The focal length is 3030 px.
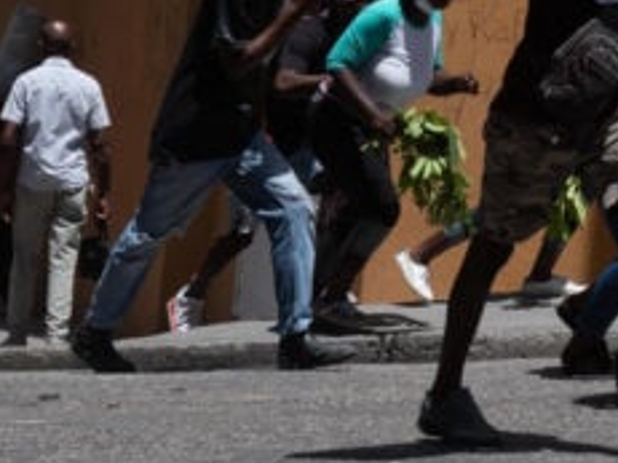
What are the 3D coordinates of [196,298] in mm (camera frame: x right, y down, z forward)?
(-499, 298, 13527)

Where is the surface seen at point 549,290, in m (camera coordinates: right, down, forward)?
(1.11, 0.27, 14.24)

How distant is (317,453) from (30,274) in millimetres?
5249

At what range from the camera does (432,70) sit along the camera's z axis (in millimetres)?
12798

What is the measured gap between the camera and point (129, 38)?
20.4 m

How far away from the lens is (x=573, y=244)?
1674 centimetres

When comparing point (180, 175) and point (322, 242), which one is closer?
point (180, 175)

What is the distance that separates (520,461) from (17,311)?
18.3 feet

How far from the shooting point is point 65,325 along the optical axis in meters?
14.2

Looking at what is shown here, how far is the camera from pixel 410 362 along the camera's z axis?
1210 cm

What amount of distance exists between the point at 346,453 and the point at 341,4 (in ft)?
14.4

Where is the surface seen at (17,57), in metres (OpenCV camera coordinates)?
(-1.86, -1.11, 19.36)

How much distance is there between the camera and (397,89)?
12526 millimetres

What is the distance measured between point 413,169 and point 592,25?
17.6 feet

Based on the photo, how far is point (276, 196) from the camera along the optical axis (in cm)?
1114

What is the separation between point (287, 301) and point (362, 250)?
1.39 m

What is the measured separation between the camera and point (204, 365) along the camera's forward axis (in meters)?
12.7

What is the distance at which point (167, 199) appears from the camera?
11.1 m

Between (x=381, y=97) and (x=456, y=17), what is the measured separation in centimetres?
361
